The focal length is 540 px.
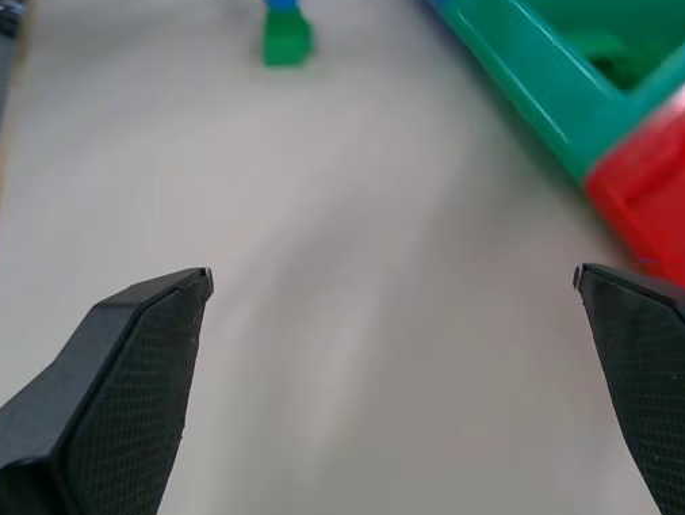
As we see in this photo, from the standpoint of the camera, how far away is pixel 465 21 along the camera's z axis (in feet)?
0.74

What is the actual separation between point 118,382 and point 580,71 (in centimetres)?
17.9

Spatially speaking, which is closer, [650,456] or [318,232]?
[650,456]

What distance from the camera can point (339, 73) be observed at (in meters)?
0.27

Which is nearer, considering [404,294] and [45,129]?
[404,294]

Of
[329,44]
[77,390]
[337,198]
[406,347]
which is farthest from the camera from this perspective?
[329,44]

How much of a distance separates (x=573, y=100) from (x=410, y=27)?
141 mm

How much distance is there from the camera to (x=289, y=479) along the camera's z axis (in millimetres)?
140

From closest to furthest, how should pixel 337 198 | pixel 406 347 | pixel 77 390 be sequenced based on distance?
1. pixel 77 390
2. pixel 406 347
3. pixel 337 198

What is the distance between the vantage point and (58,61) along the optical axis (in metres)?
0.27

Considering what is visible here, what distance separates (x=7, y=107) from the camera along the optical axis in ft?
0.80

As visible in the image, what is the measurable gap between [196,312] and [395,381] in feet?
0.26

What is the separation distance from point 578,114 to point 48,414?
17.7 centimetres

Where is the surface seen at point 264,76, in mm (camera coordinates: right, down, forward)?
(-39, -91, 268)

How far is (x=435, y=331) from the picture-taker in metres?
0.17

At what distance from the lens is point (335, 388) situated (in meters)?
0.16

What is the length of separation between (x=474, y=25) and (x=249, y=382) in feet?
0.57

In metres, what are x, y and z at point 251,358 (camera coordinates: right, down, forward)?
(-0.027, 0.030, 0.164)

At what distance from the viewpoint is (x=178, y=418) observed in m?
0.09

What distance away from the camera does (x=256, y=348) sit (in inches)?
6.52

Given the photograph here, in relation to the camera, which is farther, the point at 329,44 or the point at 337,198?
the point at 329,44

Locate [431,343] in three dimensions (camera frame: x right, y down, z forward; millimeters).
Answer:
(27, 26, 165)

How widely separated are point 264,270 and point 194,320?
9.0 cm
